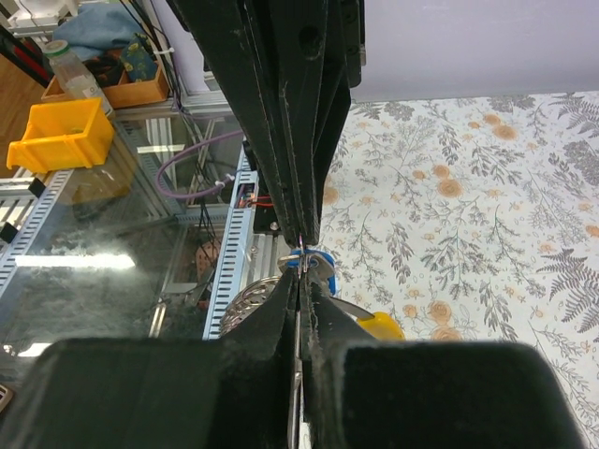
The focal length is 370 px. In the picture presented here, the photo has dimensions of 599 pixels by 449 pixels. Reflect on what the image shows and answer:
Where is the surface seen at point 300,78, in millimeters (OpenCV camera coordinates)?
(-1, -51, 124)

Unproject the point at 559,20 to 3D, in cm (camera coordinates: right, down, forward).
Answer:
(47.8, -38.9, 67.6)

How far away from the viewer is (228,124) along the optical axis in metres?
0.768

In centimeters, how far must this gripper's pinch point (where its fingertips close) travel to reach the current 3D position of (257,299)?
3.9

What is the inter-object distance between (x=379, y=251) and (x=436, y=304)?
0.360 feet

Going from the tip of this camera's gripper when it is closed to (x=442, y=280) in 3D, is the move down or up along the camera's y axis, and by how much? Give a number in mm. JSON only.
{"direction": "down", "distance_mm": 53}

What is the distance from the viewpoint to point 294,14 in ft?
0.368

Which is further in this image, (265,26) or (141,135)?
(141,135)

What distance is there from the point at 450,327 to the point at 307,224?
15.23 inches

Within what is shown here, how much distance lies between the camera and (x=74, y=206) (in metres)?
0.660

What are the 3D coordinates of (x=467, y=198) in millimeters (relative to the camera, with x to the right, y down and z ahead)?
(264, -48, 586)

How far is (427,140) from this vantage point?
2.210ft

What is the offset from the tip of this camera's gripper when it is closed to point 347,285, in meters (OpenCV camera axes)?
(0.064, 0.062, 0.366)

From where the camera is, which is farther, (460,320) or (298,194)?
(460,320)

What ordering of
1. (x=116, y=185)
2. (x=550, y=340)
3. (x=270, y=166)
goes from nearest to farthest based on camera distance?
(x=270, y=166) < (x=550, y=340) < (x=116, y=185)

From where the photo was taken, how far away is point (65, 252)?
0.600 meters

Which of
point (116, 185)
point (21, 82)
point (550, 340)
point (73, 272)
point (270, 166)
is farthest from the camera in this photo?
point (21, 82)

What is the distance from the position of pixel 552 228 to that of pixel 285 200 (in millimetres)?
544

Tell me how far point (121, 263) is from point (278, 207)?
512 mm

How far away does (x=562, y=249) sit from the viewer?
20.33 inches

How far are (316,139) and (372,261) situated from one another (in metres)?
0.403

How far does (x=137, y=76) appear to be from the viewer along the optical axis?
82.8cm

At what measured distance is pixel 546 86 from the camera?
0.782m

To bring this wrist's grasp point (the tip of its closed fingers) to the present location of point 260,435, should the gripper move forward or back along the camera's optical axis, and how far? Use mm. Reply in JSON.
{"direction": "back", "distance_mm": 100}

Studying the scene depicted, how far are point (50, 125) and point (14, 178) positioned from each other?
0.420ft

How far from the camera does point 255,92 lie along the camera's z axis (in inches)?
5.01

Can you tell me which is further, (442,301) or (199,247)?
(199,247)
